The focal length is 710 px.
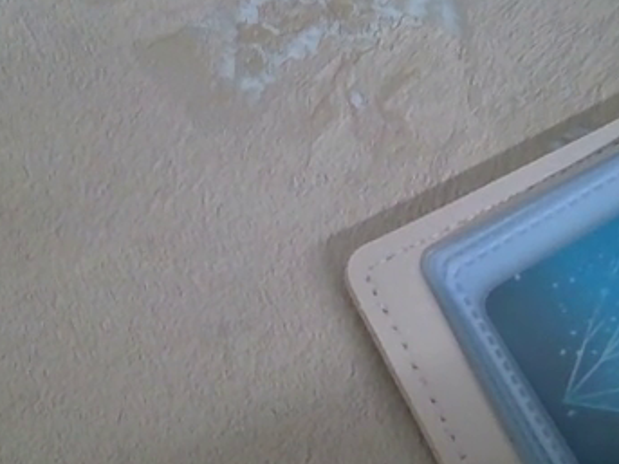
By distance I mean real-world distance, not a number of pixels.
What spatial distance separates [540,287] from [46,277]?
77mm

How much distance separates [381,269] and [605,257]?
0.033 metres

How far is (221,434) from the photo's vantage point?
0.107 metres

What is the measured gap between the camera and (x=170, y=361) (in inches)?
4.30

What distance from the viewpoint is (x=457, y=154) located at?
118mm

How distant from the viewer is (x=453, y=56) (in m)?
0.122

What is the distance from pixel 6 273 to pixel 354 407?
60 millimetres

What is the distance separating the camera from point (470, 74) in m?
0.122

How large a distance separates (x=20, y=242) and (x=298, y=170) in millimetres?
47

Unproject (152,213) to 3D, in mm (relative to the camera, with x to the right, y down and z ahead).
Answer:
(-26, -3, 115)

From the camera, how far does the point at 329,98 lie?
0.394 feet

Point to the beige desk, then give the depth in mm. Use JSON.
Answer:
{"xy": [44, 213], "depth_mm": 114}

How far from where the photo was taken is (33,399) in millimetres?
107

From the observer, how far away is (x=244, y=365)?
0.110 m

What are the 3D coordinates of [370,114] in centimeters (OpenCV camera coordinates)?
(1.0, -1.9, 12.0)
